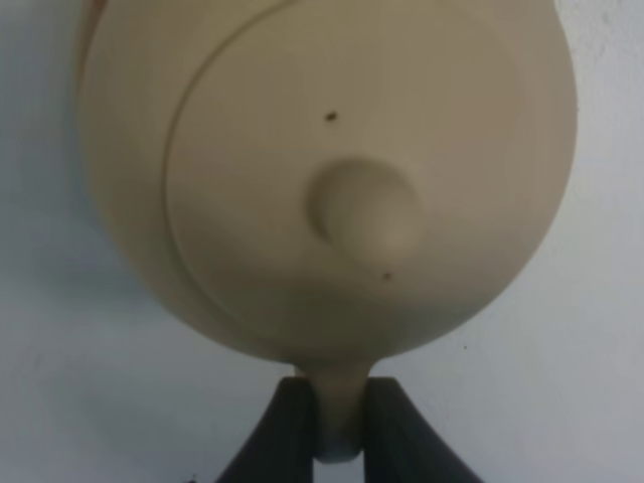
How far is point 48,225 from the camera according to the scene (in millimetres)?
158

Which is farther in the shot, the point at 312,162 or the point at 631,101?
the point at 631,101

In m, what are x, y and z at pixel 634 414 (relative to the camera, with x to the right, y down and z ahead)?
(0.107, 0.060, 0.210)

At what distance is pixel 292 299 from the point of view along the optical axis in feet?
0.31

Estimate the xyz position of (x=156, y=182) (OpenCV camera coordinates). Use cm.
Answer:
(-2.4, -0.8, 8.9)

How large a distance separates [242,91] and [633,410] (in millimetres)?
188

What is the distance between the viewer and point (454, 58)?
86 millimetres

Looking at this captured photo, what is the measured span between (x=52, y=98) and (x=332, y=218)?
0.09 metres

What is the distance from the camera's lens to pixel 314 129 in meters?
0.09

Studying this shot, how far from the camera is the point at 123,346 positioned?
0.18 m

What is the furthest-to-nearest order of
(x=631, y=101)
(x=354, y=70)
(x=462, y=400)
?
(x=462, y=400)
(x=631, y=101)
(x=354, y=70)

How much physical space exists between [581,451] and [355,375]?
15.0cm

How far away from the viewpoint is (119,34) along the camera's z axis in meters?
0.09

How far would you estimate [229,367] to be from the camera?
18.5 cm

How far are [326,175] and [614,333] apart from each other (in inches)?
5.68

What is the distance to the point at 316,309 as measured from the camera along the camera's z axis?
9.5 centimetres

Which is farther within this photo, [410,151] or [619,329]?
[619,329]

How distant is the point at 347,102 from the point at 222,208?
0.02 m

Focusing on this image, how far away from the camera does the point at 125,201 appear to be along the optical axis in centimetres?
9.2

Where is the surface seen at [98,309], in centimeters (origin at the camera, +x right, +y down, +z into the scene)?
(-6.2, 2.0, 17.1)

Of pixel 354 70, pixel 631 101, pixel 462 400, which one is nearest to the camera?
pixel 354 70

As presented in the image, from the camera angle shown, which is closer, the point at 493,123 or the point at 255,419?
the point at 493,123

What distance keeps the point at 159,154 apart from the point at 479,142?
4.6cm
